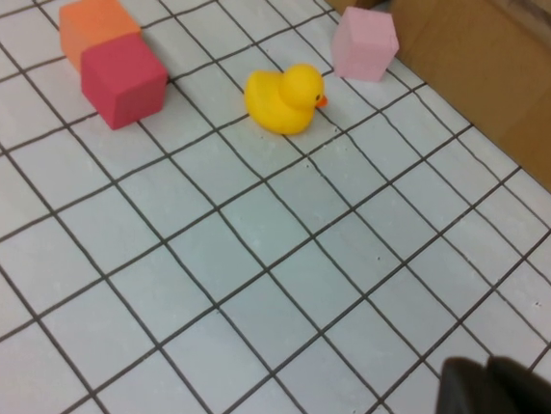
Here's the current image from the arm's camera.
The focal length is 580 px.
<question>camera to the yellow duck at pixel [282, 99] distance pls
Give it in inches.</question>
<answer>15</answer>
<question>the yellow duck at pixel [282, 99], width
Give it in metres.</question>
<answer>0.05</answer>
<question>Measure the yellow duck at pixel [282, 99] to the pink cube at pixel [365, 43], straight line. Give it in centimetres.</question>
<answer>8</answer>
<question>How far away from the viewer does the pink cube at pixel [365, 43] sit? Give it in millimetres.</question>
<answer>410</answer>
